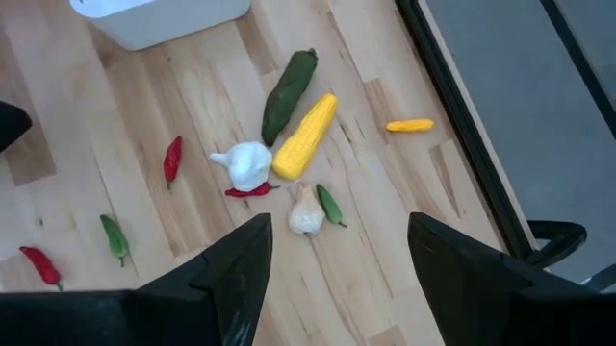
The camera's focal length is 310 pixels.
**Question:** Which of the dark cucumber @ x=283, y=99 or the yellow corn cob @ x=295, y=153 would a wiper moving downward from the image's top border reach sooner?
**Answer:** The dark cucumber.

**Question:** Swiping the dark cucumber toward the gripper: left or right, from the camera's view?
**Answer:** Right.

